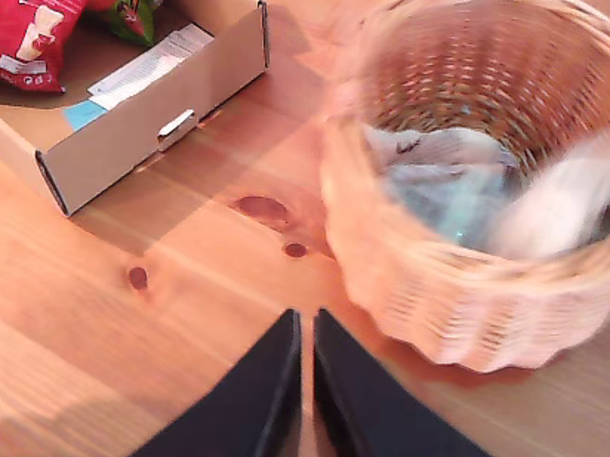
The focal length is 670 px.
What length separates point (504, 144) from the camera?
47.9 centimetres

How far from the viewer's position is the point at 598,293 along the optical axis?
0.314 metres

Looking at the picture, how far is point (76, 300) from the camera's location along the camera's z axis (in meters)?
0.418

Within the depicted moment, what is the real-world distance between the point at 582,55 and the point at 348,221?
0.177m

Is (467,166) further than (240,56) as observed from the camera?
No

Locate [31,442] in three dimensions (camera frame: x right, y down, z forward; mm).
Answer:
(-148, 116, 370)

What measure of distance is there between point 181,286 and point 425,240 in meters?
0.179

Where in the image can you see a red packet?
[6,25]

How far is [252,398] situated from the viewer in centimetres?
9.5

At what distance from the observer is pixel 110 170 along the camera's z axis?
449 mm

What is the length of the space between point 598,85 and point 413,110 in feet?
0.406

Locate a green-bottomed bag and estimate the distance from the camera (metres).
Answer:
(126,12), 0.519 metres

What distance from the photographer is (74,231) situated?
0.447 meters

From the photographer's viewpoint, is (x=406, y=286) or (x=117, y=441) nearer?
(x=406, y=286)

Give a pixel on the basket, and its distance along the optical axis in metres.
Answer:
(508, 292), 0.305 metres

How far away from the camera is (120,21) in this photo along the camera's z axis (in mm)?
526

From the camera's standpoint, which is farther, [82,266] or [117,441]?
[82,266]

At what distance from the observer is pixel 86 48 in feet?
1.780

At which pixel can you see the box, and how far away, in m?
[154,120], 0.453 m

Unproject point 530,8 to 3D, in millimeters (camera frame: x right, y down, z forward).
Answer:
(134, -131, 395)

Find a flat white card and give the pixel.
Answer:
[150, 70]

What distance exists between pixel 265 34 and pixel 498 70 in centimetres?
17.2
